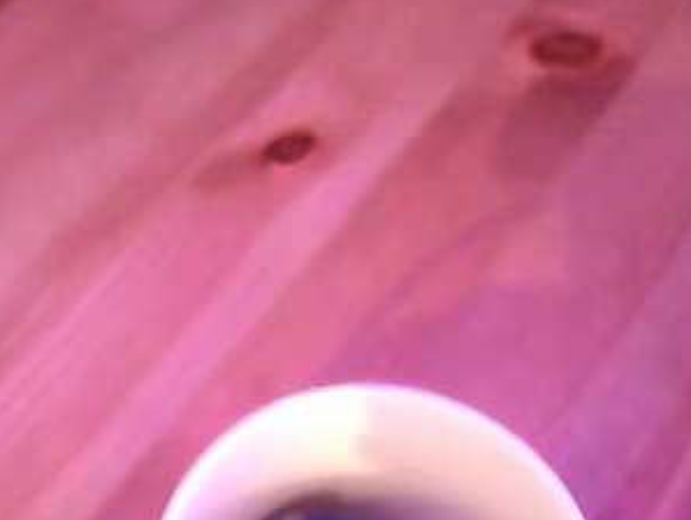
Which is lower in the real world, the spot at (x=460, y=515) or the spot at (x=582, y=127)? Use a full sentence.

The one that's lower is the spot at (x=582, y=127).

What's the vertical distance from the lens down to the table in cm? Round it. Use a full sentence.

The camera is 26 cm above the table.

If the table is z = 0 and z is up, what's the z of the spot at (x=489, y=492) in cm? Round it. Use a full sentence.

Measured up from the table, the spot at (x=489, y=492) is at 7 cm.

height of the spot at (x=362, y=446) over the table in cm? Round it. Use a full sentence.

Measured up from the table, the spot at (x=362, y=446) is at 7 cm.

